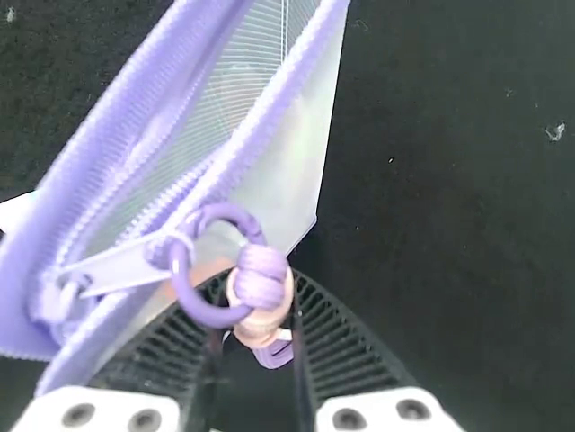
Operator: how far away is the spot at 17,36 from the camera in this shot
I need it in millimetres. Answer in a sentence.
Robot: Measured from the camera, the spot at 17,36 is 295 mm away.
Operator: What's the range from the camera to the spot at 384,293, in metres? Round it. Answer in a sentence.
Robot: The spot at 384,293 appears at a camera distance of 0.31 m.
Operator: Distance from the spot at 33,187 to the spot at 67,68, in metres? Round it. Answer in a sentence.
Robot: The spot at 67,68 and the spot at 33,187 are 0.09 m apart.
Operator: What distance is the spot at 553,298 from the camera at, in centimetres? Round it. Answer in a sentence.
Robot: The estimated depth of the spot at 553,298 from the camera is 34 cm.
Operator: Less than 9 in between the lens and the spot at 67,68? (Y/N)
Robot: N
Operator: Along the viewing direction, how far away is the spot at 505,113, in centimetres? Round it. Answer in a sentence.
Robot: The spot at 505,113 lies at roughly 36 cm from the camera.
